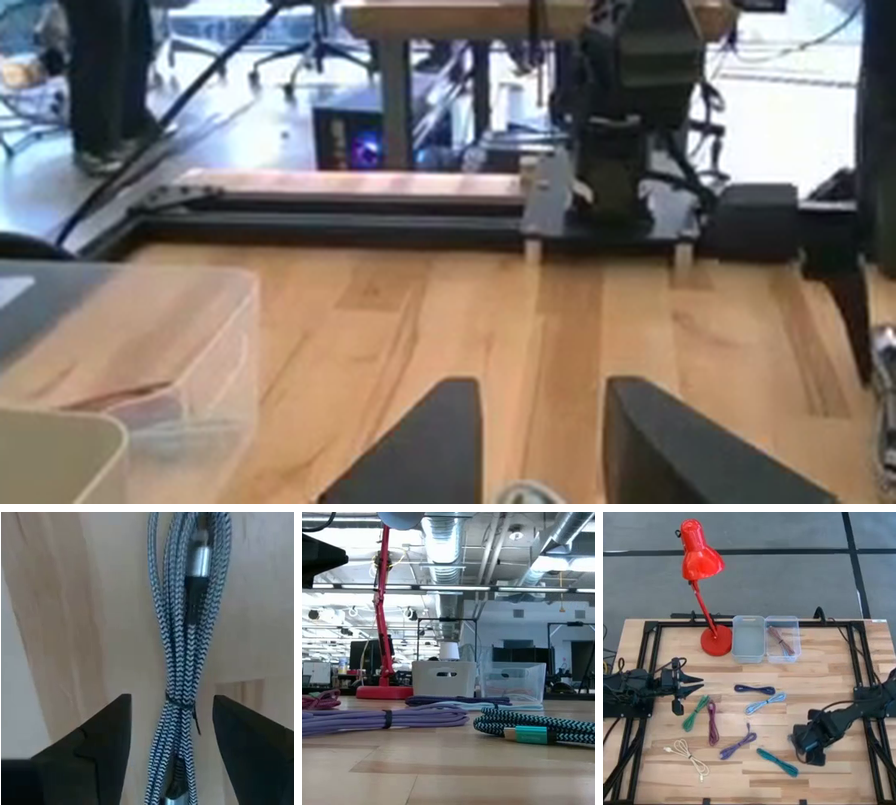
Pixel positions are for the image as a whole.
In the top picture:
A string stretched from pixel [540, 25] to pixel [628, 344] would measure 54.1 inches.
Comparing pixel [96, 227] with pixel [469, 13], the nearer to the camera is pixel [96, 227].
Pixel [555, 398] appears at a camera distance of 21.2 inches.
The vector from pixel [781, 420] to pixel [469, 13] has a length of 58.9 inches.
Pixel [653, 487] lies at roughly 3.4 inches from the camera.
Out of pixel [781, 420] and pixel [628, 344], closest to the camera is pixel [781, 420].
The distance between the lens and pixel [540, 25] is 73.9 inches.
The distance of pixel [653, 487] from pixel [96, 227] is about 28.8 inches.
